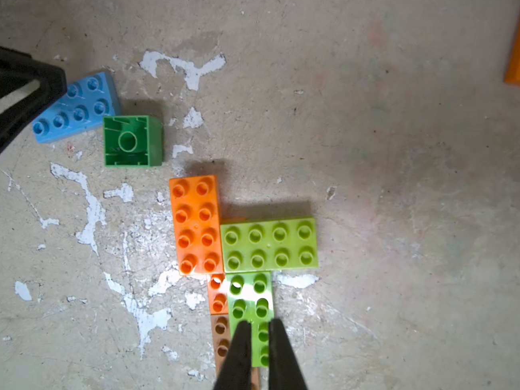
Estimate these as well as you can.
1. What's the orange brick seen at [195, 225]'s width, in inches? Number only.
1.2
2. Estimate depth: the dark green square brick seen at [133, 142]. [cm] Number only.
18.6
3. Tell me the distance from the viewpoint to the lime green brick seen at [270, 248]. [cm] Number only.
18.0
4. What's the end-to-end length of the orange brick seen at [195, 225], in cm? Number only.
6.3
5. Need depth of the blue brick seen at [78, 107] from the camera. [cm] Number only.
18.9
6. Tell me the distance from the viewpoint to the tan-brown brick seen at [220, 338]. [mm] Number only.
199
